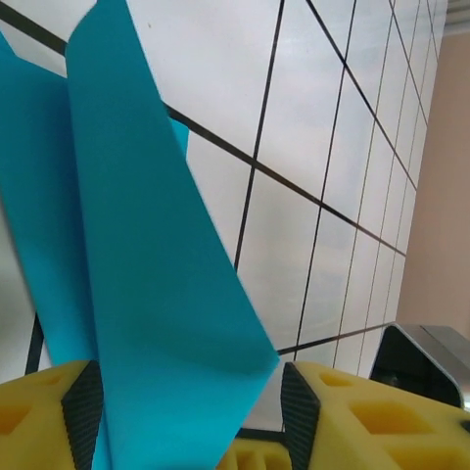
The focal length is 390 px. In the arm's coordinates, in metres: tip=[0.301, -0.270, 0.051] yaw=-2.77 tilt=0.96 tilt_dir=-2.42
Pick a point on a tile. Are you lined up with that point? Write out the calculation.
Tile: pixel (308, 68)
Where the gripper would land, going straight down: (90, 338)
Gap right in the picture ~ 0.162 m
Gap up in the picture ~ 0.107 m
Picture right, in the arm's axes = (cos(yaw), sin(yaw)) = (cos(-2.77), sin(-2.77)) = (-0.932, -0.363)
Picture up, in the arm's axes = (-sin(yaw), cos(yaw)) = (0.363, -0.932)
Move = gap right * picture right + gap up * picture up = 0.162 * (-0.932, -0.363) + 0.107 * (0.363, -0.932) = (-0.112, -0.159) m
Goal = tip + move = (0.301, -0.270) + (-0.112, -0.159) = (0.189, -0.429) m
Distance to move = sqrt((-0.112)**2 + (-0.159)**2) = 0.194 m
Lined up (within 0.02 m)? 0.194 >= 0.02, so no
